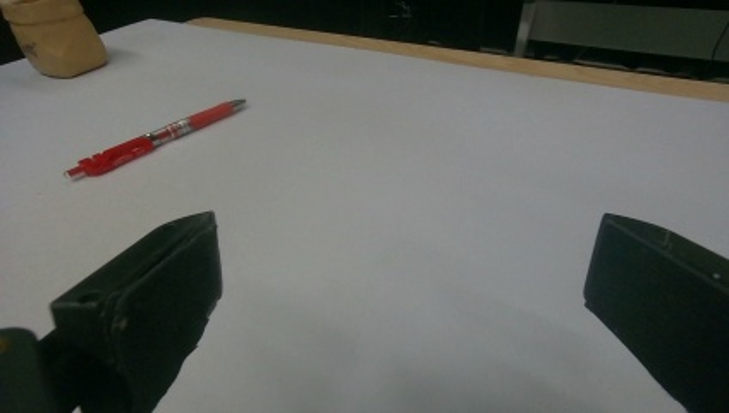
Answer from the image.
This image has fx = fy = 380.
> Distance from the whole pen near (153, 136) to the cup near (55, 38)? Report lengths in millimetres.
235 mm
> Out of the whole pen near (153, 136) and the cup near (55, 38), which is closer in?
the whole pen
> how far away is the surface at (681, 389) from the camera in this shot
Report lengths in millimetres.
67 mm
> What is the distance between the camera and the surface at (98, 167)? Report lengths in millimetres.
268 mm
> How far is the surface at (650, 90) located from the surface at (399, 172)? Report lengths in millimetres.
288 mm
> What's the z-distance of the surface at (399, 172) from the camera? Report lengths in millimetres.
253 mm
